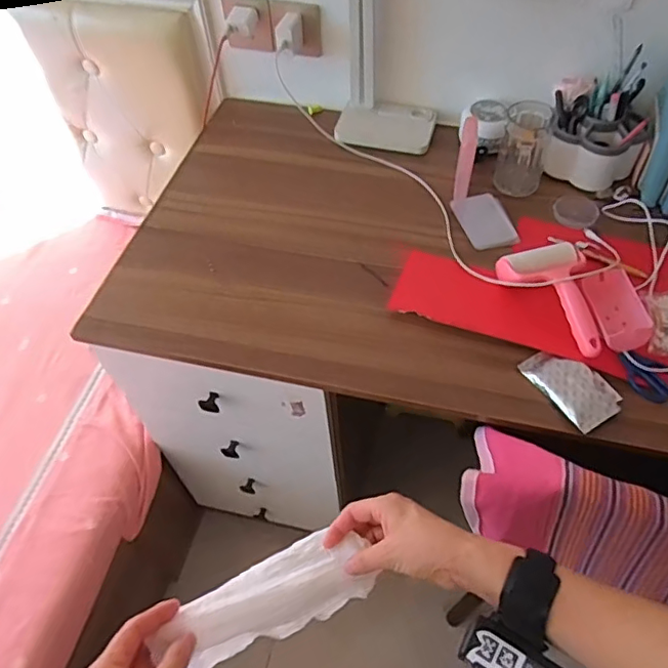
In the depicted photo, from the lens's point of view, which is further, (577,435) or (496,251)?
(496,251)

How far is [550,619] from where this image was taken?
0.418 metres

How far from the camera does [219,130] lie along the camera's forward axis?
106.7 centimetres

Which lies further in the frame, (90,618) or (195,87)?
(195,87)

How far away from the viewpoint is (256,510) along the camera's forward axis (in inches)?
50.15

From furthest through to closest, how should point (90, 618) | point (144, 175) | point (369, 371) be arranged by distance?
point (144, 175) → point (90, 618) → point (369, 371)

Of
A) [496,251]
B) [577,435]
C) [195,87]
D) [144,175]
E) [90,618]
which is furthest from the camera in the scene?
[144,175]

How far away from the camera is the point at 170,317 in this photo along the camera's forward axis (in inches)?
30.99

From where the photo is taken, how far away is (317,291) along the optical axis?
0.824 metres

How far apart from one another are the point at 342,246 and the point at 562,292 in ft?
1.070

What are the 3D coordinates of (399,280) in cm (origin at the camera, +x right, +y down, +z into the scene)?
(9.4, -7.8, 81.4)

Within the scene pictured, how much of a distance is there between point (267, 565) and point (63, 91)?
1.093m

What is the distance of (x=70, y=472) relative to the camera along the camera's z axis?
104.8 centimetres

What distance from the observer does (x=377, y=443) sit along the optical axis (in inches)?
49.76

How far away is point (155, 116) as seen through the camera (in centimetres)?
117.2

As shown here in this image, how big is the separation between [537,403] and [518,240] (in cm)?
27.3

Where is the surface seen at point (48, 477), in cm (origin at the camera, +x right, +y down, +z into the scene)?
(-50.0, 25.1, 104.8)

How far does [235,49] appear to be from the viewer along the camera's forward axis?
1047 mm

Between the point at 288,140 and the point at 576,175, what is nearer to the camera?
the point at 576,175

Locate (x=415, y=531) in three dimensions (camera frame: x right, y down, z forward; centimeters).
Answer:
(6.6, 15.7, 46.4)

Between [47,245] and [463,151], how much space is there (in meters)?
1.047

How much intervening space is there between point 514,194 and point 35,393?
979mm

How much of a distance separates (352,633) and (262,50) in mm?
1199
